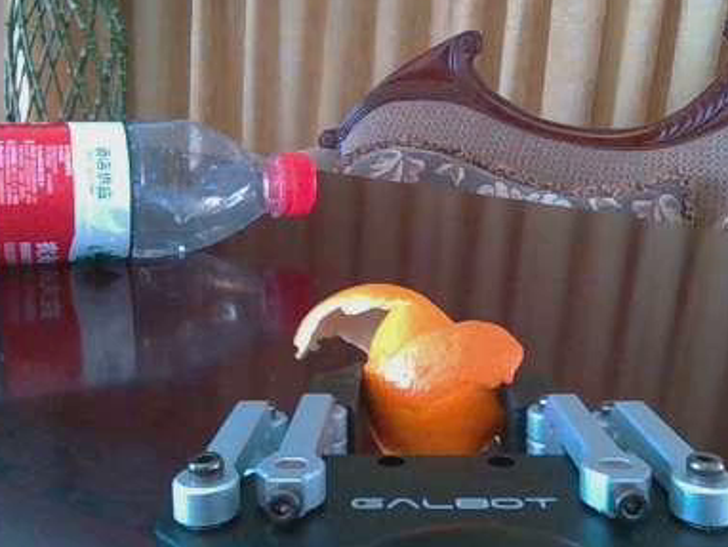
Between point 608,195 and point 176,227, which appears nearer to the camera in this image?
point 176,227

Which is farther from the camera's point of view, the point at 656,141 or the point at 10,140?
the point at 656,141

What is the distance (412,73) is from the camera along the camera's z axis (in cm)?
168.3

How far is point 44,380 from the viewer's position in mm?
255

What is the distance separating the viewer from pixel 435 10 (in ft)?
7.146

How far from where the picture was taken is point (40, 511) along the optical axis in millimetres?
198

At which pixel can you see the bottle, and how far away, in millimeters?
[37, 197], 312 millimeters

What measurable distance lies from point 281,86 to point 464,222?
208.7cm

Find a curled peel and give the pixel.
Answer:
[420,363]

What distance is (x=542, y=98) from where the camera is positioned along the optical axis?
2.130 m

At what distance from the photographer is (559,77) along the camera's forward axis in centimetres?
207.2

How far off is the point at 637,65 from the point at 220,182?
1905 millimetres

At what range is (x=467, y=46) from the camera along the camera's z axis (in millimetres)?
1632

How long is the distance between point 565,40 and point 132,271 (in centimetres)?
193.2

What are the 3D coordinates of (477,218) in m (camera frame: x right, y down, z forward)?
(0.069, -0.034, 0.449)

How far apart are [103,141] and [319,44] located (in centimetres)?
213.7

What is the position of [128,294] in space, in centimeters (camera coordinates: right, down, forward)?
(-9.9, 0.8, 32.2)

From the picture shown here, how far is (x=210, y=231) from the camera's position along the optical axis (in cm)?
35.1

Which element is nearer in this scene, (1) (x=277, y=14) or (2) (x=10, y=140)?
(2) (x=10, y=140)
